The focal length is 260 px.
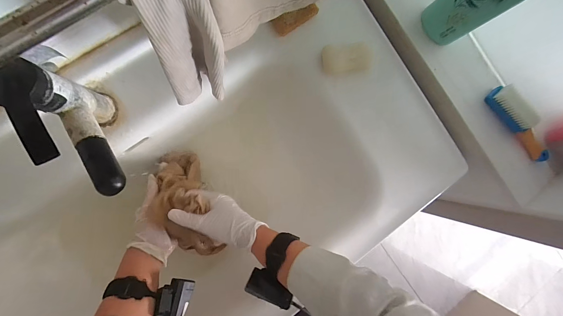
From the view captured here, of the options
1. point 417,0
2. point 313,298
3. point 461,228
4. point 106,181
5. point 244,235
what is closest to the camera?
point 106,181

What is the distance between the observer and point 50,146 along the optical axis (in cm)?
22.3

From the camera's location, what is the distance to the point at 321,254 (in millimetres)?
339

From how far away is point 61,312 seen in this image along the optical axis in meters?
0.458

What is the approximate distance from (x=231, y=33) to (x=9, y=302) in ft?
1.760

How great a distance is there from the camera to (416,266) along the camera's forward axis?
4.520 feet

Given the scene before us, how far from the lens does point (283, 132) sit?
0.539 m

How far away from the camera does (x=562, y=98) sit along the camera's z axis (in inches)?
18.13

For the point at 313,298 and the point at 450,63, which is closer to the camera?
the point at 313,298

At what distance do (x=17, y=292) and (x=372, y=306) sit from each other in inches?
21.25

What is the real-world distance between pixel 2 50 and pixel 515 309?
210.3 cm

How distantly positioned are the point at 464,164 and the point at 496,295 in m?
1.478

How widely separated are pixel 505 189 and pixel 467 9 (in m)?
0.316

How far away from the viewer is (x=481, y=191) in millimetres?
517

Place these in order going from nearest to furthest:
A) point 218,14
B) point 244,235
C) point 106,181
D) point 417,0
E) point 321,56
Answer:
point 218,14 < point 106,181 < point 244,235 < point 321,56 < point 417,0

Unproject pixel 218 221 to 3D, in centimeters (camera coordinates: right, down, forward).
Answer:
(-9.1, 9.2, 38.0)

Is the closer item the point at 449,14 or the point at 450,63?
the point at 449,14

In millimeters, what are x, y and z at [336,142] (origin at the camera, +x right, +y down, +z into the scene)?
(105, -30, 505)

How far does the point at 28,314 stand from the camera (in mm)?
426

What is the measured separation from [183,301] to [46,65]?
0.335 m

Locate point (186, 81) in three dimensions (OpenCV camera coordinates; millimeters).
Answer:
(-101, -82, 281)

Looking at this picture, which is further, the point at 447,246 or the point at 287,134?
the point at 447,246

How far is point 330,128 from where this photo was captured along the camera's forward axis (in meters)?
0.506
